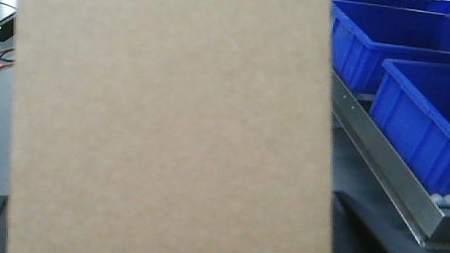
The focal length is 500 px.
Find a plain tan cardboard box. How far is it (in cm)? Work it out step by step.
Pixel: (169, 67)
Opposite edges: (13, 106), (330, 106)
Size in the image = 330 - 13 = 317 px
Actual size ≈ 5.0 cm
Depth = focal length * actual size / size in the image = 500 * 5.0 / 317 = 7.9 cm
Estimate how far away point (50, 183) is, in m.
0.078
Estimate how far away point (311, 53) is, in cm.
8.0
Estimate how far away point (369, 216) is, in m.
0.095
